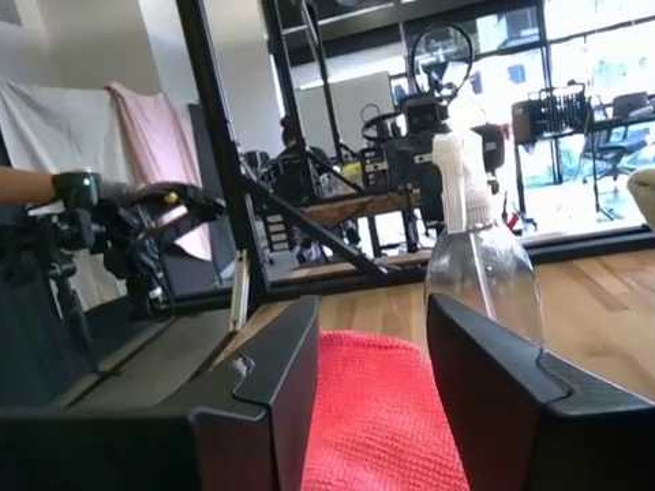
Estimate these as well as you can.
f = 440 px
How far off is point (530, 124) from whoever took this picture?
I'd say 4.162 m.
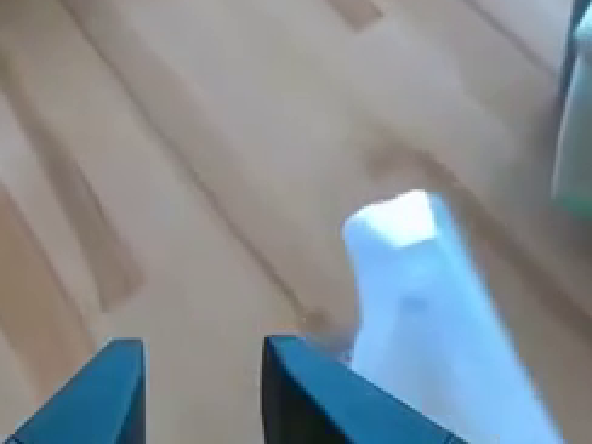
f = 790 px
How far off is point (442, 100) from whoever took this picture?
I'd say 0.499 m.
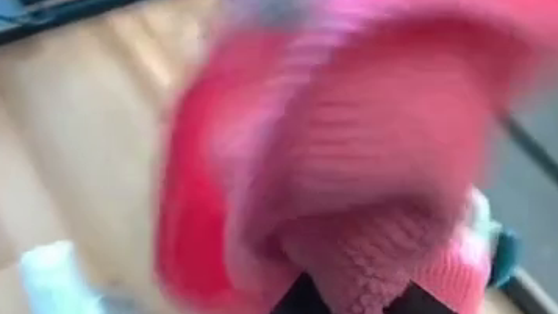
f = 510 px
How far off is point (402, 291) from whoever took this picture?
I'd say 0.082 m.
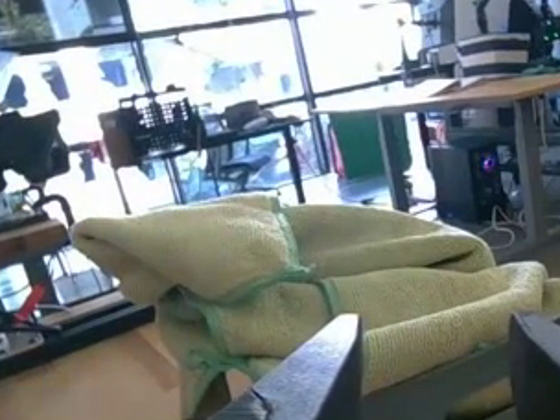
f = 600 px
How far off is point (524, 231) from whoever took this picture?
I'd say 3.280 m.
